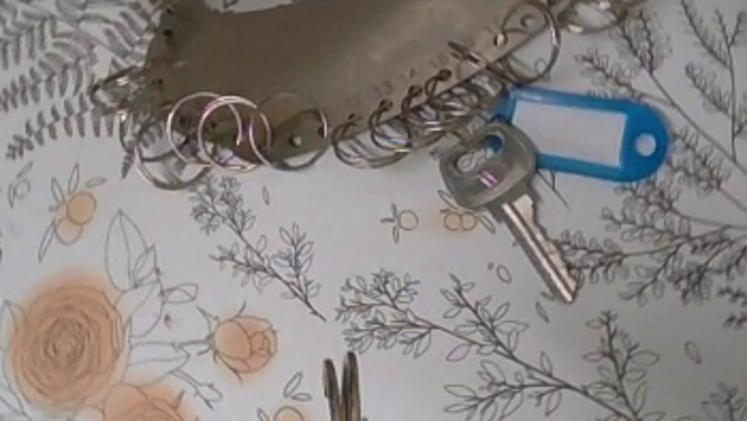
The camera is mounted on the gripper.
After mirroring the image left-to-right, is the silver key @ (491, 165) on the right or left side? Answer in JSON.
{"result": "left"}

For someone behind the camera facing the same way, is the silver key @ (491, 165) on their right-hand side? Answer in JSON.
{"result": "yes"}

